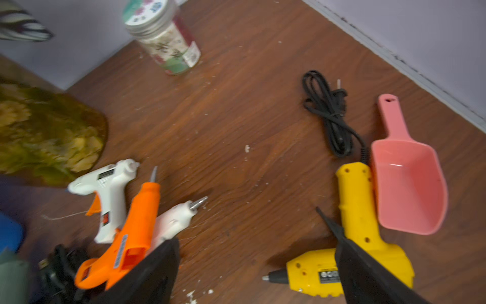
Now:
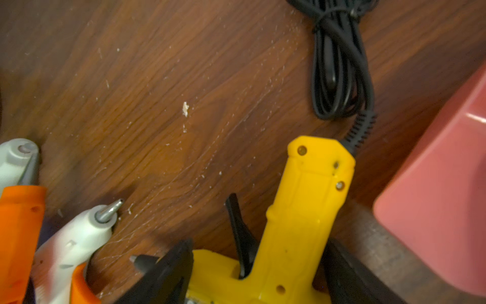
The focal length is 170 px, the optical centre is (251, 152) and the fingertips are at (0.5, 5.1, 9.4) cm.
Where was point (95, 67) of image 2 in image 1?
[188, 121]
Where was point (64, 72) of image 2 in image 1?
[165, 122]
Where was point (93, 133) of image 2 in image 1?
[182, 159]
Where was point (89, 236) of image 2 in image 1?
[185, 218]
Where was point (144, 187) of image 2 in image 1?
[216, 191]
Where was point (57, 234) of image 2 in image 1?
[161, 216]
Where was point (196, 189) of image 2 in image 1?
[252, 192]
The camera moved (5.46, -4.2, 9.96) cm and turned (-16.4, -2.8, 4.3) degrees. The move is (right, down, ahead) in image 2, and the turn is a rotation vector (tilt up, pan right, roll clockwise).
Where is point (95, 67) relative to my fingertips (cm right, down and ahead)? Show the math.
Same point in image 1: (188, 121)
Lens distortion: small
Corrected for the turn = (188, 121) rotated by (16.4, 2.8, -4.3) degrees = (188, 73)
Parallax in x = 188 - 95 = 93 px
Pixels from centre = 188 - 251 = -63 px
Depth = (focal length · move right - pixels from centre · move ahead) / parallax = (170 · 5.46 - (-63) · 9.96) / 93 = (928.2 - (-627.48)) / 93 = 1555.68 / 93 = 16.7 cm
Right of the camera ≈ -15.4 cm
Down from the camera ≈ -7.9 cm
Offset = (right, down, depth) - fingertips = (-15.4, -7.9, 16.7) - (0.5, 5.1, 9.4) = (-15.9, -13.0, 7.3) cm
Between the fingers? no
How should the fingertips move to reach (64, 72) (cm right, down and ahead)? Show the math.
Same point in image 1: (165, 122)
Lens distortion: small
Corrected for the turn = (165, 122) rotated by (16.4, 2.8, -4.3) degrees = (164, 76)
Parallax in x = 164 - 64 = 100 px
Pixels from centre = 164 - 251 = -87 px
Depth = (focal length · move right - pixels from centre · move ahead) / parallax = (170 · 5.46 - (-87) · 9.96) / 100 = (928.2 - (-866.52)) / 100 = 1794.72 / 100 = 17.9 cm
Right of the camera ≈ -19.8 cm
Down from the camera ≈ -8.0 cm
Offset = (right, down, depth) - fingertips = (-19.8, -8.0, 17.9) - (0.5, 5.1, 9.4) = (-20.3, -13.1, 8.5) cm
Between the fingers? no
